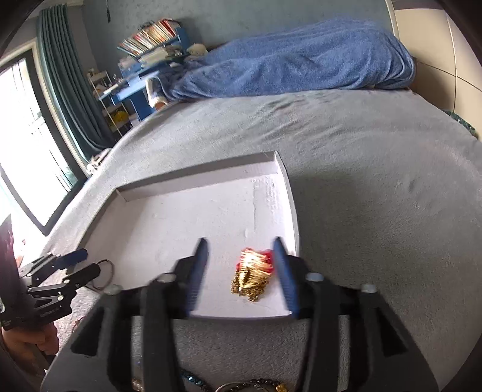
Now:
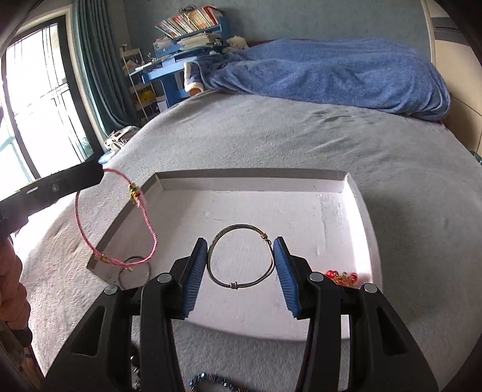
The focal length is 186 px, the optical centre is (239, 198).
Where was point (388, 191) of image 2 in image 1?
[336, 163]
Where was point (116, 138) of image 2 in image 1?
[96, 162]
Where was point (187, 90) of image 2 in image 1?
[152, 105]
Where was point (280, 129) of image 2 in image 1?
[230, 126]
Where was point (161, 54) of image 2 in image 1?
[126, 73]
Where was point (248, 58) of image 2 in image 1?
[206, 64]
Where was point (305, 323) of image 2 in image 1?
[230, 306]
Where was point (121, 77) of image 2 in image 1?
[92, 102]
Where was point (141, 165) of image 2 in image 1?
[110, 183]
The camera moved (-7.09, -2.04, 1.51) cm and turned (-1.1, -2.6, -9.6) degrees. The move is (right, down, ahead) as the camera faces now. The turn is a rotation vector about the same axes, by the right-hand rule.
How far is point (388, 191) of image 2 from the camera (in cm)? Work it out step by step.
Match in image 1: (336, 163)
Lens distortion: too large to triangulate
Estimated depth ≈ 21.8 cm
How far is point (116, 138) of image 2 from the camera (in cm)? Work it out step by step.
Match in image 1: (96, 162)
Lens distortion: too large to triangulate
Estimated depth ≈ 137.7 cm
